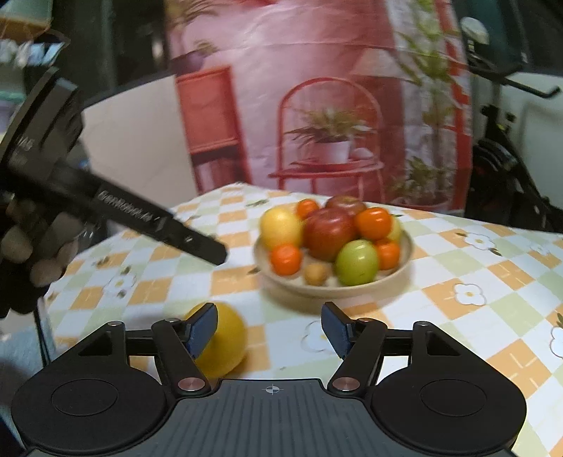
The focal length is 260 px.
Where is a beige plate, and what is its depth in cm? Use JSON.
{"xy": [263, 261], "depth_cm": 31.0}
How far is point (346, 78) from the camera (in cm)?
78.8
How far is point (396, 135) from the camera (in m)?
0.893
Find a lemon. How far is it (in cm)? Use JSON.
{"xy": [280, 226], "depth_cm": 31.2}
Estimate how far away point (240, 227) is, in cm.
45.1
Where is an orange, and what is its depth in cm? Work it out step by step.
Pixel: (286, 257)
Endpoints: (270, 259), (301, 259)
Size in pixels = 301 - 270 = 31 px
Physical size ≈ 3.5 cm
Distance from the camera = focal length * physical size / size in pixels = 260 * 3.5 / 31 = 29.4 cm
